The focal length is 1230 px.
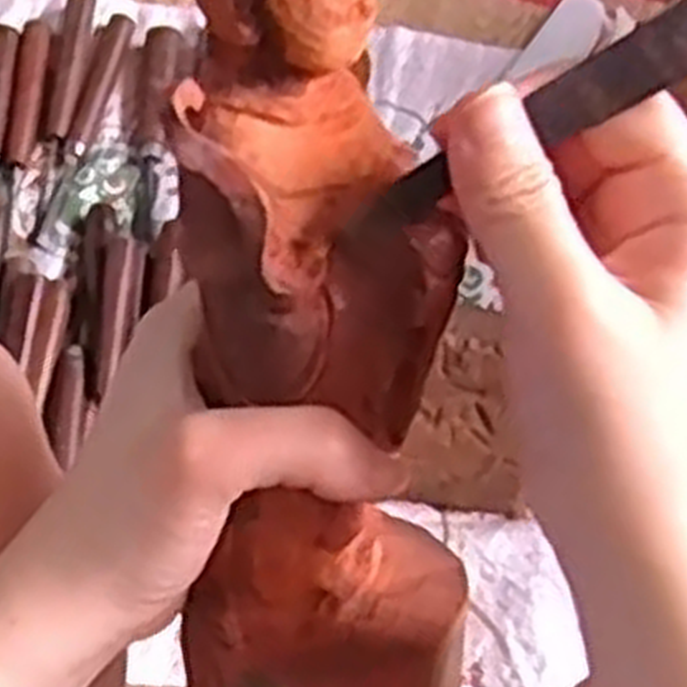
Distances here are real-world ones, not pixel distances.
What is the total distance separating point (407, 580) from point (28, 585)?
11.5 cm

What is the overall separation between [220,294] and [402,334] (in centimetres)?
4.5

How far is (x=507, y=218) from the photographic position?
0.866 feet

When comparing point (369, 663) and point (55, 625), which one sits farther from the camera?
point (369, 663)

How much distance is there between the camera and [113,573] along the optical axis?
29.6cm

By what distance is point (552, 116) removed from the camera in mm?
275

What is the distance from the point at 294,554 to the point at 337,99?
123 mm

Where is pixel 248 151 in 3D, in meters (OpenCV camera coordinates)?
(-0.022, -0.044, 0.278)

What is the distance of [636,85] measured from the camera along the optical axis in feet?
0.908

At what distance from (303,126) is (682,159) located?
8.4 cm

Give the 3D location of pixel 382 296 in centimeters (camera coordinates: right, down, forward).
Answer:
(0.9, -1.1, 28.8)

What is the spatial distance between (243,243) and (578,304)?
7.5 cm

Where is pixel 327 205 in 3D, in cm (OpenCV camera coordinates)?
(-0.4, -3.2, 28.7)

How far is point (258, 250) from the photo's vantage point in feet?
0.903

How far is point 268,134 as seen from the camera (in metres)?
0.281

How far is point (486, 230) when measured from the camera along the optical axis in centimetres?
26.6

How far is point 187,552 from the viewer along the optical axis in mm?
295

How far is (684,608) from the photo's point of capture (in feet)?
0.873

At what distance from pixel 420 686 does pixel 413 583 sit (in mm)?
33

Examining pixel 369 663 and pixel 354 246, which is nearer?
pixel 354 246
